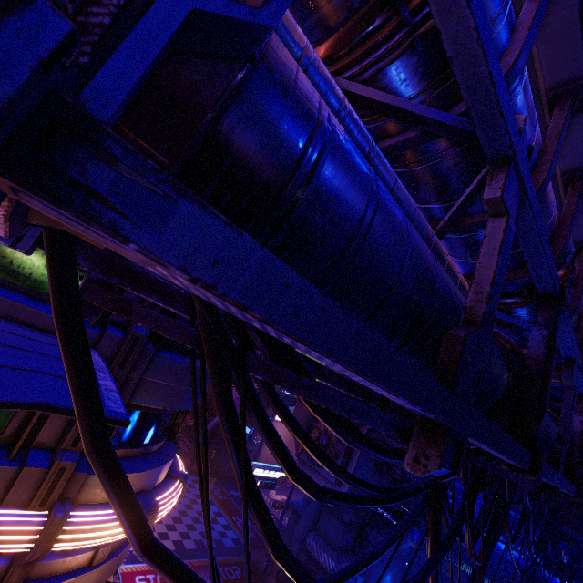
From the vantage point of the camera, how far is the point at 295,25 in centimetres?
218

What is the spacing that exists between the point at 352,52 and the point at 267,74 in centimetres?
207

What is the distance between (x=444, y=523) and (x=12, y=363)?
282 inches

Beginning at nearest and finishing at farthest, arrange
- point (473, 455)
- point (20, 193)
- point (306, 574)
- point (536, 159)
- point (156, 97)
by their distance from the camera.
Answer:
point (20, 193)
point (156, 97)
point (306, 574)
point (536, 159)
point (473, 455)

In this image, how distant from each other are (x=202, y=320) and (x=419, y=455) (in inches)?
62.6

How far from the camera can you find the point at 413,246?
1.95 metres

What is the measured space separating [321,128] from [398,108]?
1.81 metres

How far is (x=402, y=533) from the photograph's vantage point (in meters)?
4.01

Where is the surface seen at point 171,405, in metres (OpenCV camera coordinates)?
(-3.38, 3.23, 8.23)

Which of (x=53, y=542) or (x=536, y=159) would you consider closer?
(x=536, y=159)

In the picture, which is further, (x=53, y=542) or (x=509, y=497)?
(x=509, y=497)

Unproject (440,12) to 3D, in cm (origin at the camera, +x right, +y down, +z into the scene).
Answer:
(89, -168, 175)

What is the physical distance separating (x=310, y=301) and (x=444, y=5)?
6.70 feet

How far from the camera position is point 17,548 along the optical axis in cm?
569

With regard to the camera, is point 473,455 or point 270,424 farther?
point 473,455

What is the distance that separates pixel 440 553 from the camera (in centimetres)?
407

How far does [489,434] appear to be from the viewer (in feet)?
7.54

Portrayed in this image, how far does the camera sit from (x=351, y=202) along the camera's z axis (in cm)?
152

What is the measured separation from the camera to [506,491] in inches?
258

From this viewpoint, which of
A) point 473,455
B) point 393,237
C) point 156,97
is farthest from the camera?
point 473,455

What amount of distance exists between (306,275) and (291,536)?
32164 millimetres

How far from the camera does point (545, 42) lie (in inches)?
133

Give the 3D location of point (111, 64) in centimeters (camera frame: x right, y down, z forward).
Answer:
(-38, -48, 61)
